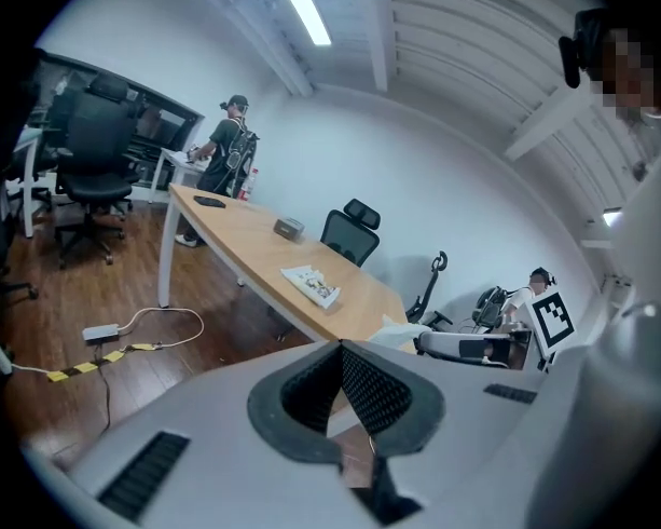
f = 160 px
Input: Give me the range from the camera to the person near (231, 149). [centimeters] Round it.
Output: ~120 cm
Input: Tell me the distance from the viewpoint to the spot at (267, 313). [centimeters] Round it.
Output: ~131 cm
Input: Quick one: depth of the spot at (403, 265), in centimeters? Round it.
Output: ~171 cm
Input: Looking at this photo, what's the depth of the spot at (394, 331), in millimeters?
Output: ~203 mm
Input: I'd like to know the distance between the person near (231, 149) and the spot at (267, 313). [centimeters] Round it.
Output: ~154 cm
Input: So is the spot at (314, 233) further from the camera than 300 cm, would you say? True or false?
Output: False
